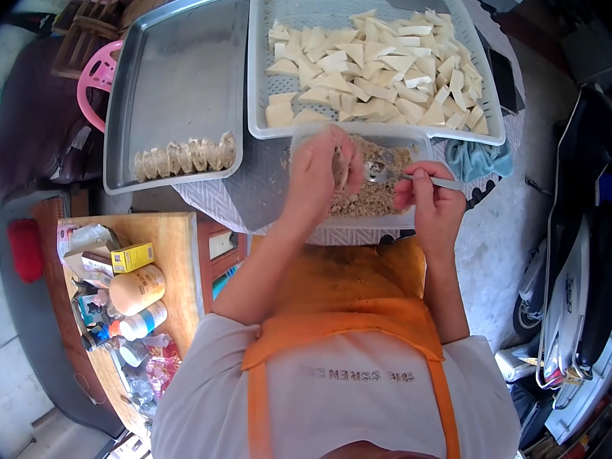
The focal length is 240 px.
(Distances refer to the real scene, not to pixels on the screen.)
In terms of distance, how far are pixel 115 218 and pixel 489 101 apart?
103.1 cm

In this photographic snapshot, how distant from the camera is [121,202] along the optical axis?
116.0cm

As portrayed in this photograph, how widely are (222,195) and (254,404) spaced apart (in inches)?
13.56

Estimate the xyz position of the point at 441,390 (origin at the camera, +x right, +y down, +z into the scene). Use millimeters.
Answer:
(133, 153, 167)

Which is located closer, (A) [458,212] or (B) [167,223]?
(A) [458,212]

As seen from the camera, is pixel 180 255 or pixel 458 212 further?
pixel 180 255

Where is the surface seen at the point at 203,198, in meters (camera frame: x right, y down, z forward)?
(-0.187, -0.059, 0.416)

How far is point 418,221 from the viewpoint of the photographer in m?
0.250

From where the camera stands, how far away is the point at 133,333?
45.1 centimetres

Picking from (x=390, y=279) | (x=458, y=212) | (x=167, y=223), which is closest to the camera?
(x=458, y=212)

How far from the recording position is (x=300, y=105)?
377mm

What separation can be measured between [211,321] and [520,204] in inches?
60.20

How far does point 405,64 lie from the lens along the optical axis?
0.293 metres

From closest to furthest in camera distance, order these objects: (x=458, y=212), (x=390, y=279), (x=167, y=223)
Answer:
(x=458, y=212), (x=390, y=279), (x=167, y=223)

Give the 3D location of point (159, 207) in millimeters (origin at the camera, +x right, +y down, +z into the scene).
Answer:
(-803, -130, 1155)

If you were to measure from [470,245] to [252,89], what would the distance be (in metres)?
1.214

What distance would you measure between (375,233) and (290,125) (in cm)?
23.0

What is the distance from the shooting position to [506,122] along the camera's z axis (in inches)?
13.74

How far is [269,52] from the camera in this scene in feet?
1.186

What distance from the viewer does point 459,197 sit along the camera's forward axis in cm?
22.9

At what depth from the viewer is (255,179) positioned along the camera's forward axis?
15.95 inches

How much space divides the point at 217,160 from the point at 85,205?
4.427 ft
